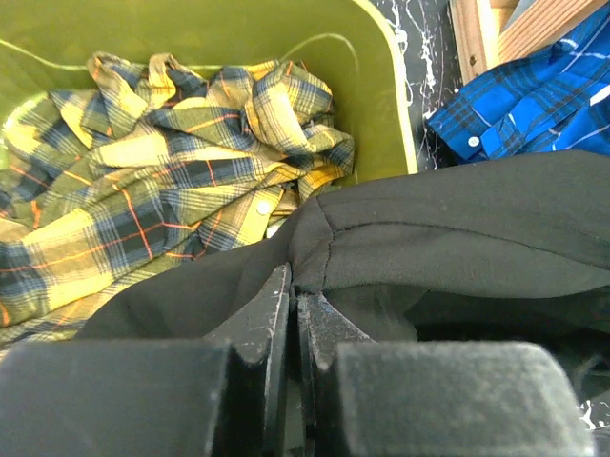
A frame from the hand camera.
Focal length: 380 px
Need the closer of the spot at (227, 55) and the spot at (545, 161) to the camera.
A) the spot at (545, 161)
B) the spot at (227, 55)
A)
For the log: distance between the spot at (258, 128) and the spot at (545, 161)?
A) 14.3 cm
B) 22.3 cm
B)
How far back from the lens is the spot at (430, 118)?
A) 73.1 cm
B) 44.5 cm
B)
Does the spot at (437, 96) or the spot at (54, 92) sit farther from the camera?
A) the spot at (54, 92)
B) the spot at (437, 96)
B)
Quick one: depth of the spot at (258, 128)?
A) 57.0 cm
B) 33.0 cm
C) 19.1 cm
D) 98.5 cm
B)
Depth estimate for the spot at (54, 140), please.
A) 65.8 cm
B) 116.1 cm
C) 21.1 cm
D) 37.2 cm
D)
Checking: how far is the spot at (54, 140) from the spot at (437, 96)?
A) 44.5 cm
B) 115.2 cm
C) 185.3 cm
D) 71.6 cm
A)
